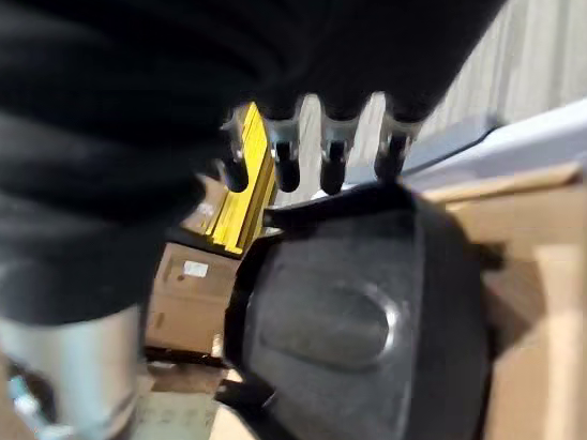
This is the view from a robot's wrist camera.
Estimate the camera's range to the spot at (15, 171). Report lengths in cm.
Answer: 5.6 cm
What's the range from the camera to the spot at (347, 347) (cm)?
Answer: 19.8 cm
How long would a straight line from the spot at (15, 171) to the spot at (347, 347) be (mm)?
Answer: 182 mm
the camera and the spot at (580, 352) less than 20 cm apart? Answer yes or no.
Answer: Yes
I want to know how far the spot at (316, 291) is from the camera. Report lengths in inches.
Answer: 9.3 in
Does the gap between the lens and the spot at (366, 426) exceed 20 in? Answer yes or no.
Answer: No
